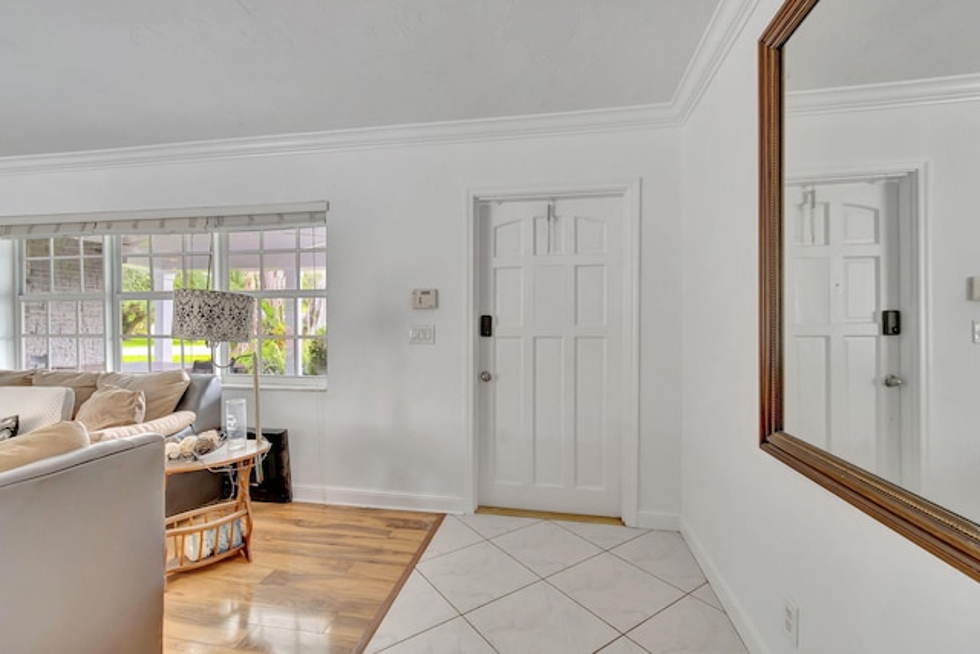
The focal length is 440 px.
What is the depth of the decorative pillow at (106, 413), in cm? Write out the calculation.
Endpoints: (75, 414), (145, 402)
Actual span ~ 35.7 cm
Apparent span = sqrt((145 - 75)**2 + (414 - 402)**2) = 71 px
Distance = focal length * actual span / apparent span = 440 * 35.7 / 71 = 221.2 cm
